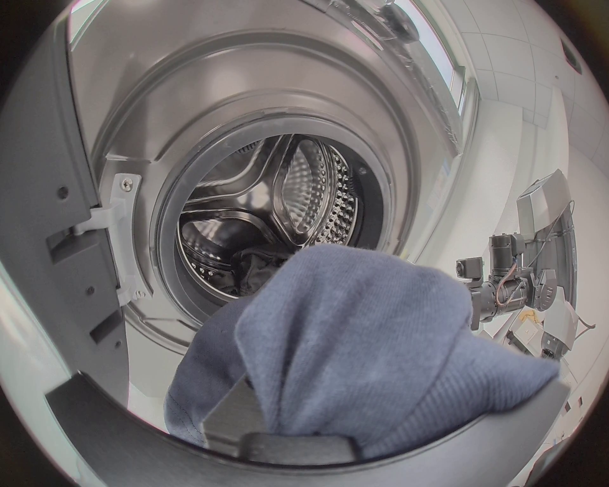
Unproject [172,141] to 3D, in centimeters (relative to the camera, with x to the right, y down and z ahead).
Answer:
(-9.7, -7.5, 8.8)

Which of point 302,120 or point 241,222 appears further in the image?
point 241,222

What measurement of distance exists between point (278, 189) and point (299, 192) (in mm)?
74

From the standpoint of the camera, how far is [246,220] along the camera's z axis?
1.421ft

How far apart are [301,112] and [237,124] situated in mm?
53

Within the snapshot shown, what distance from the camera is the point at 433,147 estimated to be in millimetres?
203

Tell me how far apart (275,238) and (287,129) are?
0.39 meters

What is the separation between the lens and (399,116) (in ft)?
0.51

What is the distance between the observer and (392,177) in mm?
206

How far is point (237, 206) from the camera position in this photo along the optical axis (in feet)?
1.31

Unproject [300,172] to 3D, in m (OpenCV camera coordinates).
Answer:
(-0.010, -0.198, 0.447)

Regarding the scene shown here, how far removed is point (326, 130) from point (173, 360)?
368 mm

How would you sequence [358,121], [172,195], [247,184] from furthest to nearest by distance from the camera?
[247,184], [358,121], [172,195]

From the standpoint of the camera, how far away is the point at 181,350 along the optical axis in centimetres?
18.0

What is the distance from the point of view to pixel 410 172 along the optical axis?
21.3 cm

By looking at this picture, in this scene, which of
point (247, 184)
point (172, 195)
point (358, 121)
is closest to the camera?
point (172, 195)

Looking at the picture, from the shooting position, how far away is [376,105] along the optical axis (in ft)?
0.46

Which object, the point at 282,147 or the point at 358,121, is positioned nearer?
the point at 358,121

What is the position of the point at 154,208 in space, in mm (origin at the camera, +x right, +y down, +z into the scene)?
(-119, -27, 101)

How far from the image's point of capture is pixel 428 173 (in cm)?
22.9

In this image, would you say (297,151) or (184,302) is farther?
(297,151)

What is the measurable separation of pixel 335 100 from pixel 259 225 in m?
0.37

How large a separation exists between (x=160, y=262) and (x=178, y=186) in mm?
74
